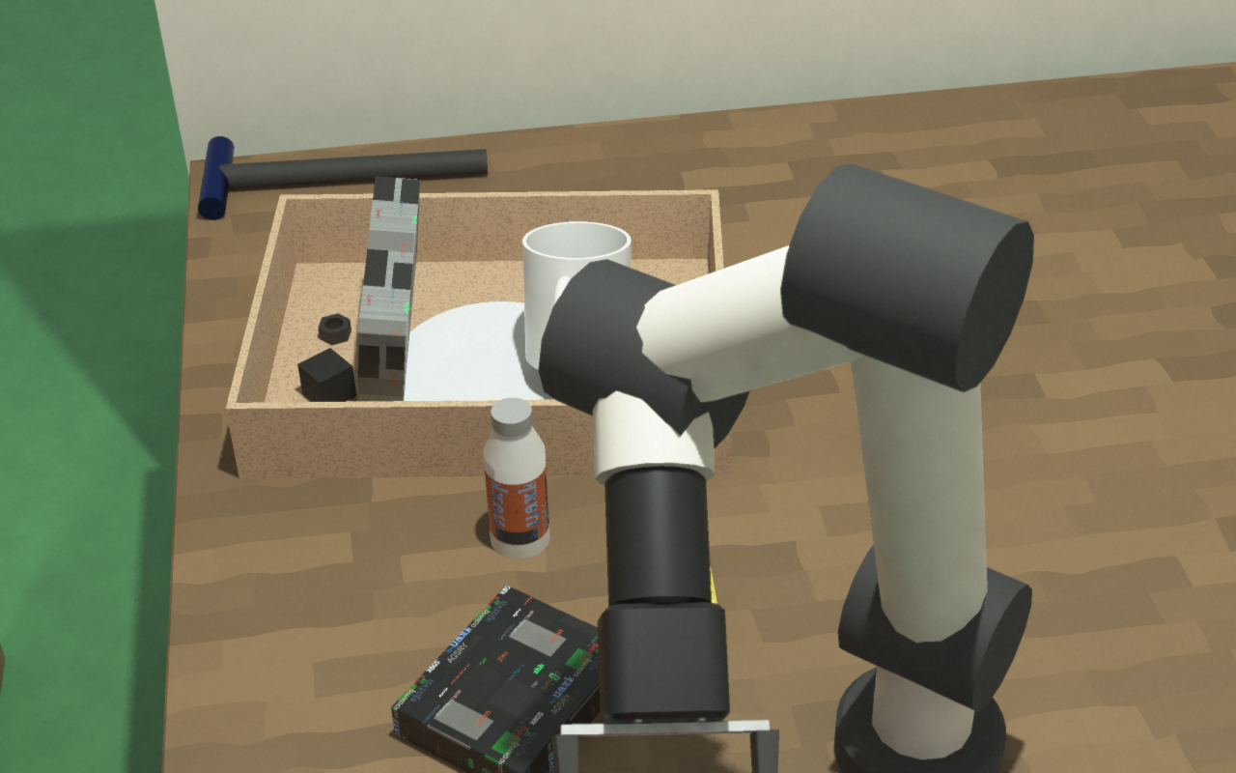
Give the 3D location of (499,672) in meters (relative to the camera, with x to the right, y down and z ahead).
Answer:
(-0.083, 0.202, 1.312)

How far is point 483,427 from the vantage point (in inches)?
58.31

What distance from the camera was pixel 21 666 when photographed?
229.5 cm

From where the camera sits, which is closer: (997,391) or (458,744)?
(458,744)

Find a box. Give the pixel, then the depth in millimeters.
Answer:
(388,290), 1515 millimeters

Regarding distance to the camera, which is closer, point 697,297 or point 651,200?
point 697,297

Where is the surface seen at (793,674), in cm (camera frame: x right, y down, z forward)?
(12.7, 20.8, 134.6)

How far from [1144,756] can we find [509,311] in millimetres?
672

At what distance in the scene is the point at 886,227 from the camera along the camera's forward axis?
0.888 meters

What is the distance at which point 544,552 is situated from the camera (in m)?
1.447

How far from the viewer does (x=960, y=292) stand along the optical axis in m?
0.866

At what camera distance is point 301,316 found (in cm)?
167.8

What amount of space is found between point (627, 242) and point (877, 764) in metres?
0.503

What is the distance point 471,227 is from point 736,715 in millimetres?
589

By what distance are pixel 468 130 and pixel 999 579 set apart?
971 mm

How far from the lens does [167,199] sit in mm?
3078

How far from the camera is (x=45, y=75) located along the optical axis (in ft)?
11.135

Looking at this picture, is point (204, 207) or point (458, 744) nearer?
point (458, 744)
